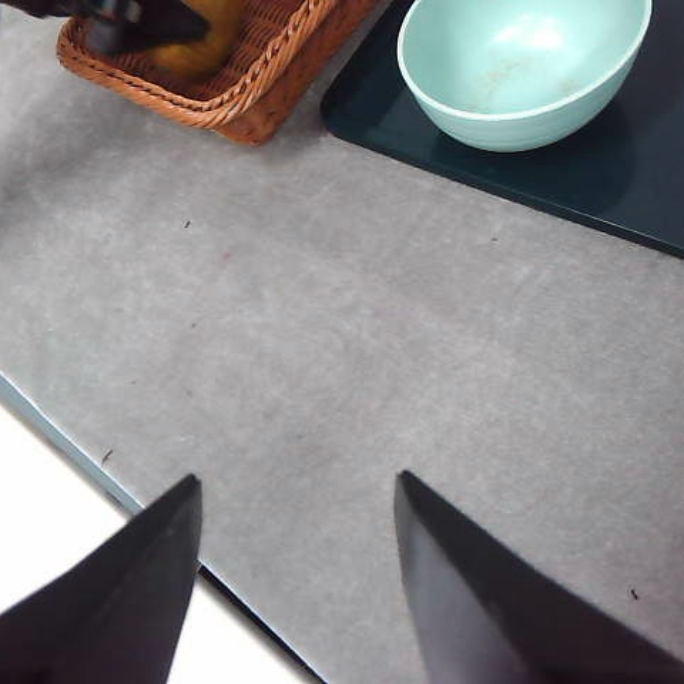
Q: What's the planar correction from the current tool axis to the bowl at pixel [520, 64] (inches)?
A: 5.1 to the right and 3.4 up
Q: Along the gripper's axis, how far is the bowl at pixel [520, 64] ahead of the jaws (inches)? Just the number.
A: 11.7
